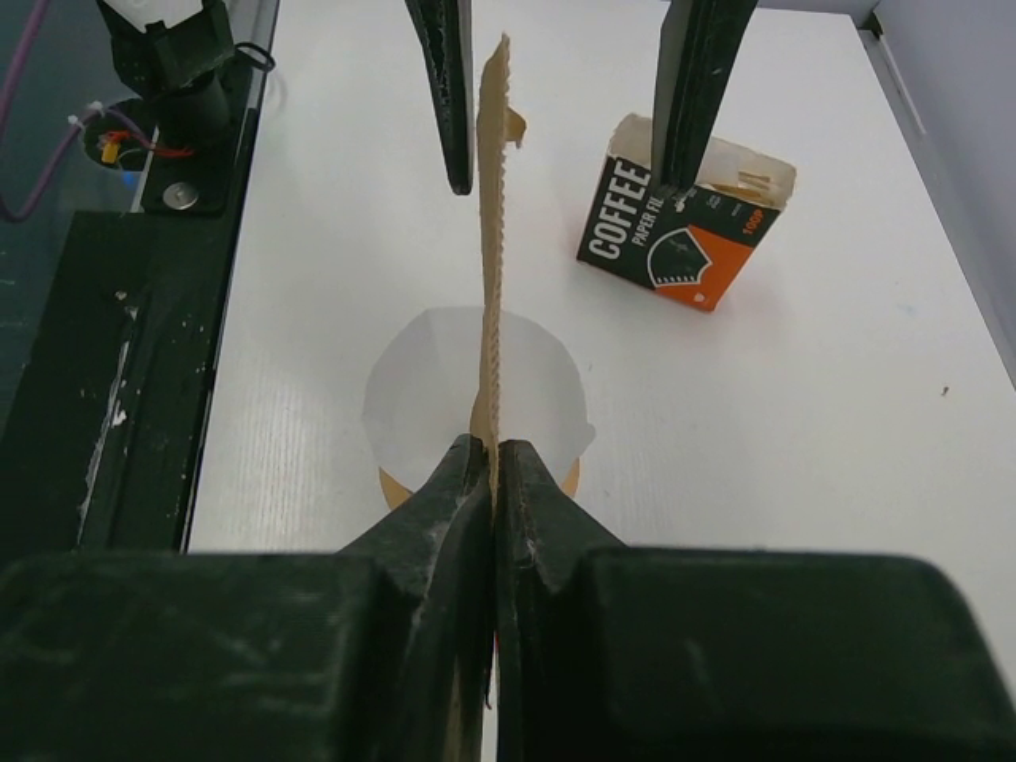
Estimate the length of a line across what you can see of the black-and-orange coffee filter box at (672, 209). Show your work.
True size ≈ 13.2 cm
Opposite edges: (598, 182), (759, 242)
Size in the image = √((759 - 598)² + (242 - 182)²) = 172 px
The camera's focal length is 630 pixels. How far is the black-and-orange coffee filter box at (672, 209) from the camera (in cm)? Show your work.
Distance = focal length × true size / size in the image = 630 × 13.2 / 172 = 48.3 cm
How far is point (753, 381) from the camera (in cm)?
53.6
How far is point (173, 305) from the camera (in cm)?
50.9
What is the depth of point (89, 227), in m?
0.531
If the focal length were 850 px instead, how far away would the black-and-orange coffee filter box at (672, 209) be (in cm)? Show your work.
Distance = focal length × true size / size in the image = 850 × 13.2 / 172 = 65.2 cm
